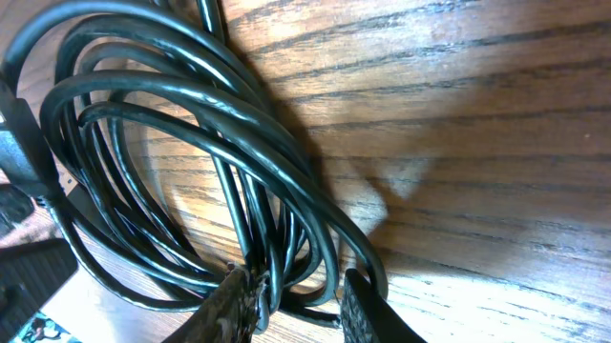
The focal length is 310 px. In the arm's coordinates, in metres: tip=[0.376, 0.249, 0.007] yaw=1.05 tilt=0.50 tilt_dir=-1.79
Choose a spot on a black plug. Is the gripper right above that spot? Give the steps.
Black plug: pixel (29, 167)
Where the gripper would land: (309, 272)
Error right in the picture ~ -0.090 m
Error up in the picture ~ 0.027 m
Picture right, in the arm's axes = (cos(yaw), sin(yaw)) = (cos(1.05), sin(1.05)) = (0.498, 0.867)
Picture up, in the arm's axes = (-sin(yaw), cos(yaw)) = (-0.867, 0.498)
Move = error right * picture right + error up * picture up = -0.090 * (0.498, 0.867) + 0.027 * (-0.867, 0.498) = (-0.068, -0.065) m
Goal = tip + move = (0.376, 0.249) + (-0.068, -0.065) = (0.308, 0.184) m
Length of the move = sqrt((-0.068)**2 + (-0.065)**2) = 0.094 m
Lined up (within 0.02 m)? 0.094 >= 0.02, so no
